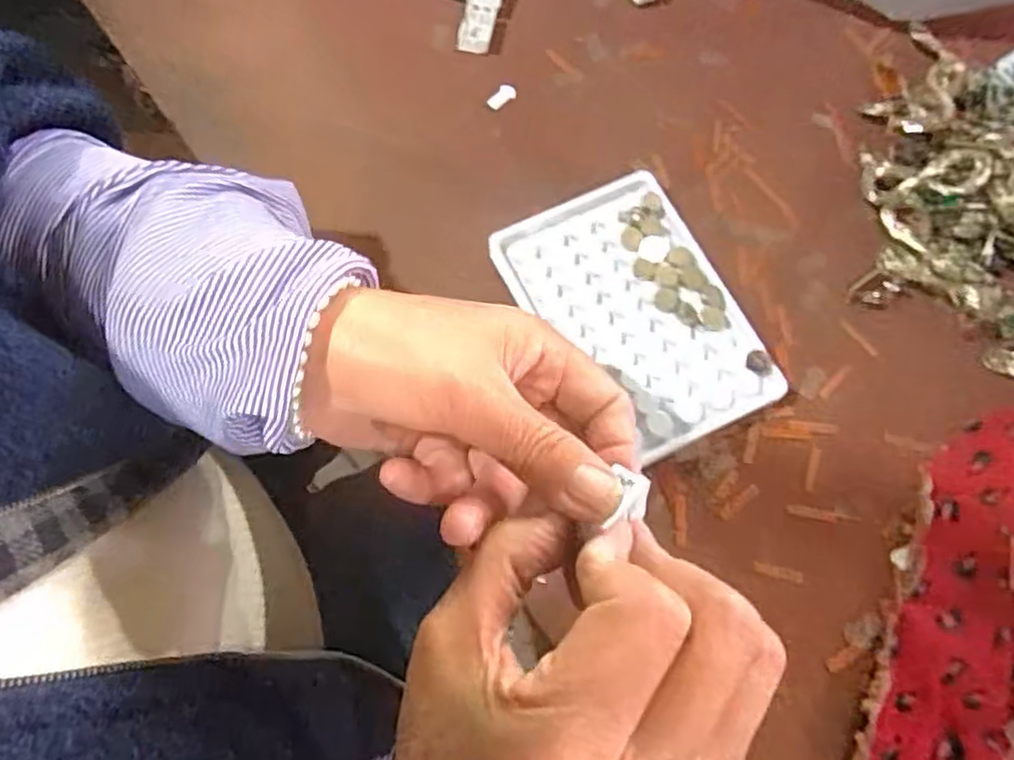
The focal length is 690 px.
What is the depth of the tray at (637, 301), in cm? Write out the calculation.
Edge pixels: (559, 204), (710, 436)
Physical size ≈ 13.8 cm
Apparent size = sqrt((710 - 559)^2 + (436 - 204)^2) = 277 px
Depth = focal length * physical size / apparent size = 690 * 13.8 / 277 = 34.4 cm
